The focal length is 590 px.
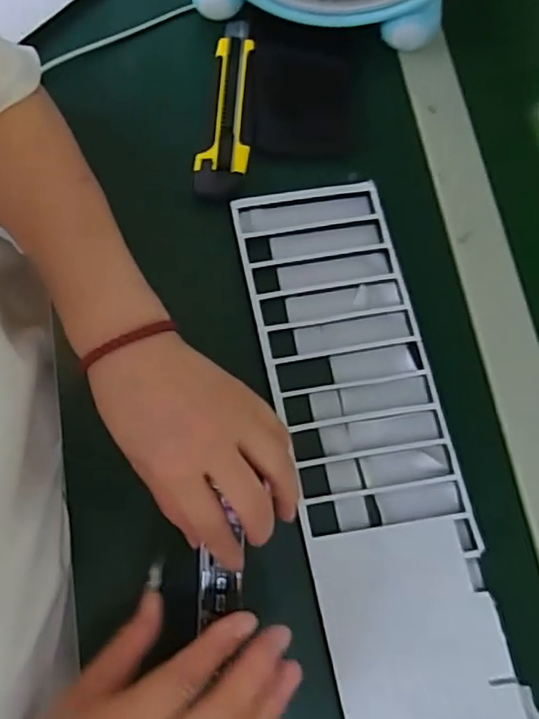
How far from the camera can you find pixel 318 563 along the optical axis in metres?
0.399

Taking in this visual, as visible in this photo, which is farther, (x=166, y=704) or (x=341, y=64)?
(x=341, y=64)

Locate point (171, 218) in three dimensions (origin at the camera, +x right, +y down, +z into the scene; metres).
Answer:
(-0.077, -0.110, 0.431)

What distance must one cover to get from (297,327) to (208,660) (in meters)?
0.210

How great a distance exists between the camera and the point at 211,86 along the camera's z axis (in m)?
0.446

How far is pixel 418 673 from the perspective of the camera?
1.300ft

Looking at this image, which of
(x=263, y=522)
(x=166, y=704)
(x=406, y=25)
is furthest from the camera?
(x=406, y=25)

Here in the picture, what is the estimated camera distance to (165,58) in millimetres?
451

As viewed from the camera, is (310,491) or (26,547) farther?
(310,491)

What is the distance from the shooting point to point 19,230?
346 mm

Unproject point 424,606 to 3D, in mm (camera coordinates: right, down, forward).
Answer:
(90, 147, 402)

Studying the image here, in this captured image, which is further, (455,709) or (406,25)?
(406,25)

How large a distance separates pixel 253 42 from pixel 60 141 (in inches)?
7.63

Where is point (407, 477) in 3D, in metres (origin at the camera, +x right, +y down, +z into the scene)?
(0.085, 0.073, 0.418)

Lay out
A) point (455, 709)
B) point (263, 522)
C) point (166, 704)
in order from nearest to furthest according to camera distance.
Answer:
point (166, 704) < point (263, 522) < point (455, 709)

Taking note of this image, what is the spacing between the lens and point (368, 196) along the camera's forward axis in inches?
17.46

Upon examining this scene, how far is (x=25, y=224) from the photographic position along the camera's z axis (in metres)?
0.344

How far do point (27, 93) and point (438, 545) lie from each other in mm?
390

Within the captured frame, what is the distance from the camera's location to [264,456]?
0.336 meters

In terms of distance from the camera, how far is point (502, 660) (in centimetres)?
40.5

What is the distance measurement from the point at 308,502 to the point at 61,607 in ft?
0.541

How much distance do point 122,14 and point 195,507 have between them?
395 millimetres

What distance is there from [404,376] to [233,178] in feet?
0.610
